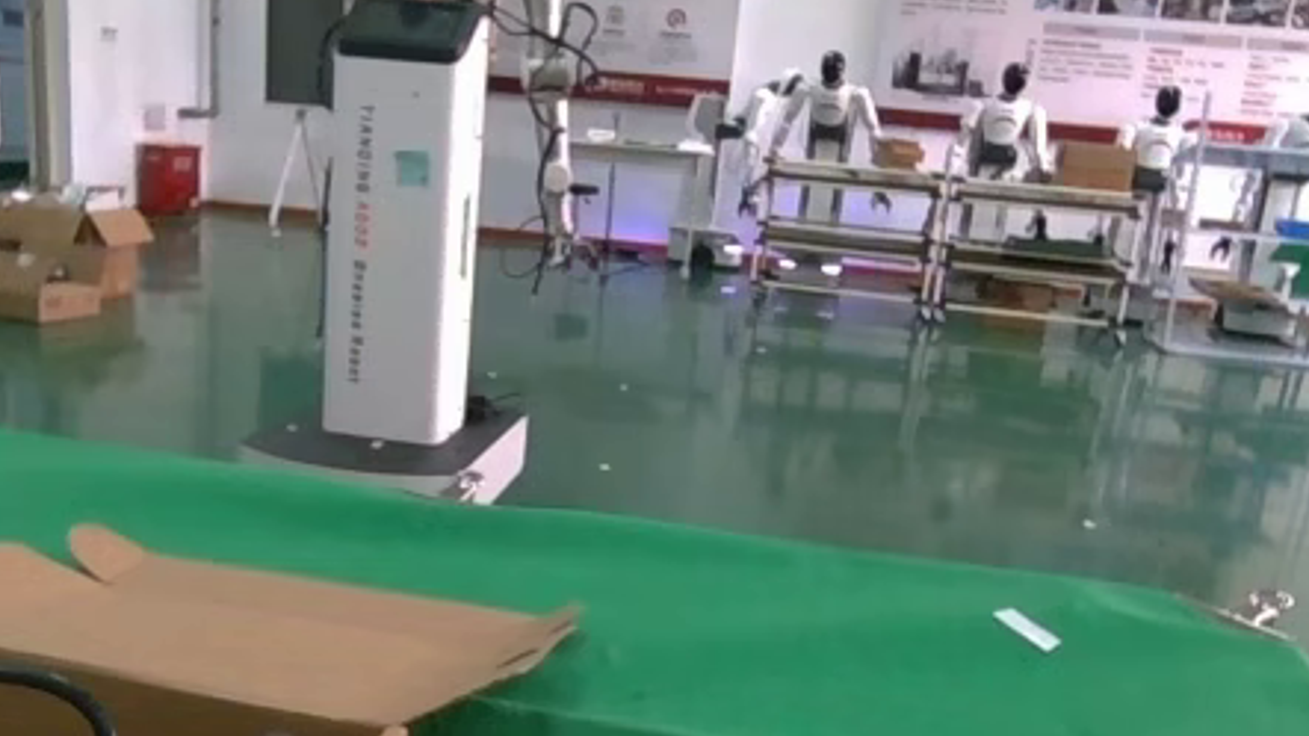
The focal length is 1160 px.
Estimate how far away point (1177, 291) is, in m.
5.781
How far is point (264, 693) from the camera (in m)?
0.461
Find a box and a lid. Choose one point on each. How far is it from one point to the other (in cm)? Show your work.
Box: at (1085, 167), depth ≈ 572.9 cm
Lid: at (246, 634), depth ≈ 56.7 cm
Offset across the image ≈ 299.5 cm
Depth offset = 572.9 - 56.7 = 516.2 cm
Total distance = √(offset across the image² + depth offset²) = √(299.5² + 516.2²) = 596.8 cm
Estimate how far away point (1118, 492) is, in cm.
361.0
